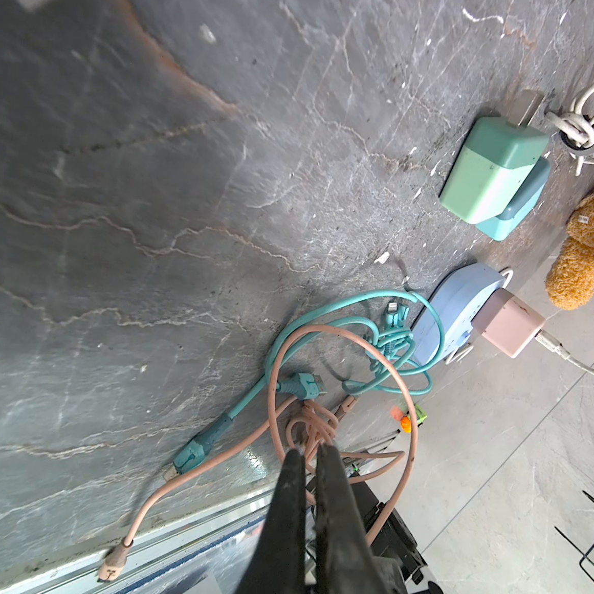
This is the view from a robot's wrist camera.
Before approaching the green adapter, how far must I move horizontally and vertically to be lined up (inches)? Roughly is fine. 4 right, then 3 up
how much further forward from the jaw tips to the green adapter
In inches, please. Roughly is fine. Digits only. 4
